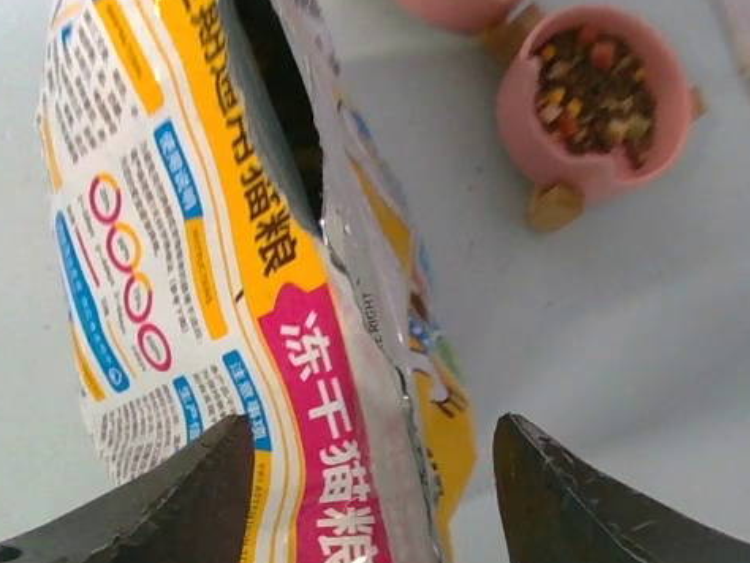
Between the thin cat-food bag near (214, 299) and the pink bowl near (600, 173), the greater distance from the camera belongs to the pink bowl.
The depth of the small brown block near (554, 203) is 43.5 centimeters.
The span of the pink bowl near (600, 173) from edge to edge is 13.5 centimeters.
